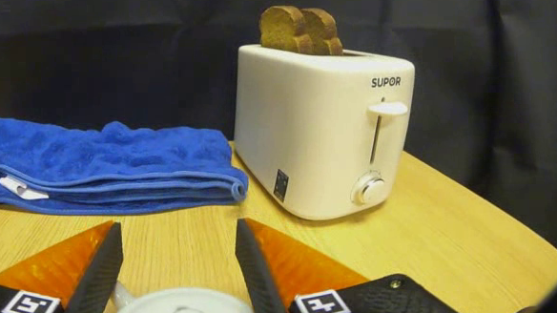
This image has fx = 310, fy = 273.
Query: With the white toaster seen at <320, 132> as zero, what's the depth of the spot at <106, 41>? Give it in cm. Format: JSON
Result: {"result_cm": 7.3}
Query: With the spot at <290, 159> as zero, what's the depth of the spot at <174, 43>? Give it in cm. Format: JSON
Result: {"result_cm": 8.0}
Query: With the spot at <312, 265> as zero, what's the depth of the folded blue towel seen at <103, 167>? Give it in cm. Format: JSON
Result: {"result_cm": 15.1}
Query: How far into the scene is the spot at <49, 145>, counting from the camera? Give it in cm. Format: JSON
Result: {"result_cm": 28.5}
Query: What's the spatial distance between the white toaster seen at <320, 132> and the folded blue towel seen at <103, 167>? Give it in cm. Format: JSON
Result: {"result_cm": 21.1}
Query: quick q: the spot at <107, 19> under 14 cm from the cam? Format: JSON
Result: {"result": false}
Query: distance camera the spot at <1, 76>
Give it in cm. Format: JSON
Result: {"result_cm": 27.8}
